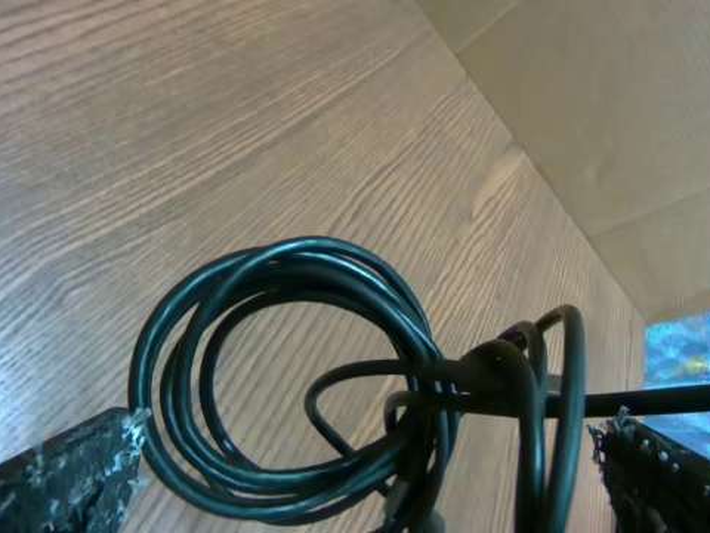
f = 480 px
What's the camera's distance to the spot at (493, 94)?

About 744 mm

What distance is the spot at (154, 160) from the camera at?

About 345 mm

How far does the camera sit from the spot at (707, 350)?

About 834 mm

